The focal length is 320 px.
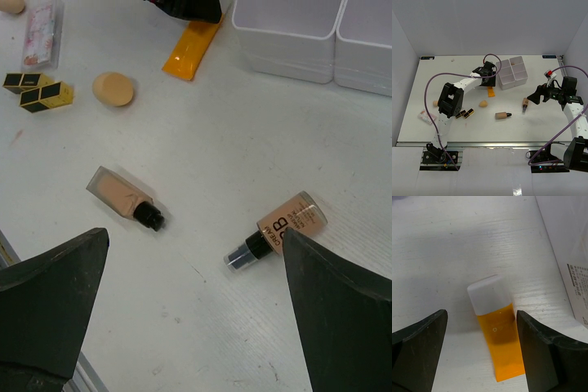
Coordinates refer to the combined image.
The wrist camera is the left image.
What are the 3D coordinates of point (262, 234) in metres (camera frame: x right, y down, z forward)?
(0.058, 0.034, 0.276)

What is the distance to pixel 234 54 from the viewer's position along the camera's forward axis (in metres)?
0.370

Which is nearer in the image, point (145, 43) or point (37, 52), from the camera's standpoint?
point (145, 43)

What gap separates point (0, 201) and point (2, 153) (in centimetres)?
7.5

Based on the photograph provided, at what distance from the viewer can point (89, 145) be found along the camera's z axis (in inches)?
16.55

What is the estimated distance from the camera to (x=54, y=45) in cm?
48.4

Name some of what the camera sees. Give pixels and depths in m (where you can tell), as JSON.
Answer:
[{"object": "square beige bottle", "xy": [118, 193], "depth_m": 0.348}, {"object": "round beige bottle", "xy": [290, 222]}, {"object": "peach sponge", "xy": [114, 88], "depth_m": 0.390}]

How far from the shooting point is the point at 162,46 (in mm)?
414

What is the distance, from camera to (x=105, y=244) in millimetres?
151

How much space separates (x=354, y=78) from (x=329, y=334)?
10.62 inches

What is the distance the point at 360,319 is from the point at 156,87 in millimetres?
378

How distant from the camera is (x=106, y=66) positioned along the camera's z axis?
0.443 meters

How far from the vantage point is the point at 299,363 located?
0.885 ft

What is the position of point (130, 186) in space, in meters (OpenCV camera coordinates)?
(-0.071, -0.010, 0.352)

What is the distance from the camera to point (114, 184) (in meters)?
0.354

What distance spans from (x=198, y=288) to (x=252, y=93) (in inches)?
8.48

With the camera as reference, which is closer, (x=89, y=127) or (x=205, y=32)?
(x=205, y=32)

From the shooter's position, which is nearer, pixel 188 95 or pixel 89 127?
pixel 188 95
